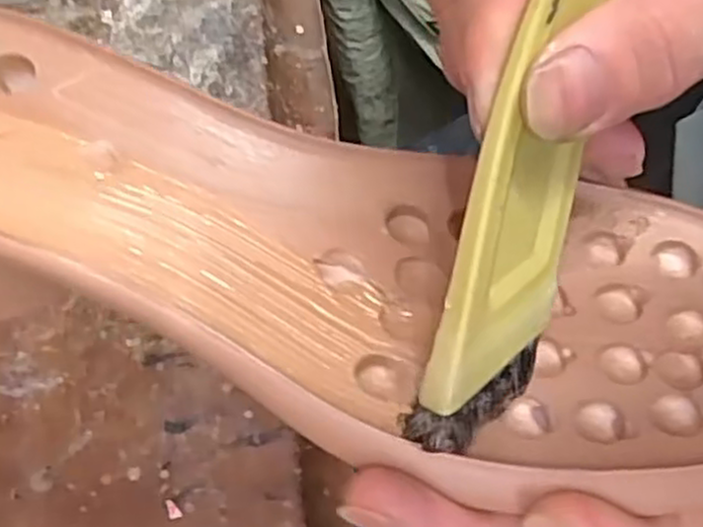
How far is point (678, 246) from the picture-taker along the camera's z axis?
199 millimetres

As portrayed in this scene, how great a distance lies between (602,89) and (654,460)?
0.077 metres

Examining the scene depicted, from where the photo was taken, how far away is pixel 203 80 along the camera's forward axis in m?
0.437

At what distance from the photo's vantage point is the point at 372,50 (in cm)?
69.5

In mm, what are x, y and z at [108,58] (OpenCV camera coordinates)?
(-58, -50, 189)

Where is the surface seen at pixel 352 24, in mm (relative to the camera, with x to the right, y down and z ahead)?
(2, -209, 669)

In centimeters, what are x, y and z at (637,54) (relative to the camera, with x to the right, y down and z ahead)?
(5.5, -4.0, 14.5)

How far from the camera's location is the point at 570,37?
0.146 metres

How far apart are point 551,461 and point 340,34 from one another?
1.857ft

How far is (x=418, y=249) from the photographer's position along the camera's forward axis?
0.196 metres

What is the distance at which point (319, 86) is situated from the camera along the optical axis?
512 mm

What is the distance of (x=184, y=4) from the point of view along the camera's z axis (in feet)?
1.462

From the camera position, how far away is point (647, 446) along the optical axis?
0.541 feet

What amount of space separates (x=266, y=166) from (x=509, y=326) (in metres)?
0.070

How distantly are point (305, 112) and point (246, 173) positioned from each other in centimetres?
32.4

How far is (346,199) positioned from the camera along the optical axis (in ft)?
0.640
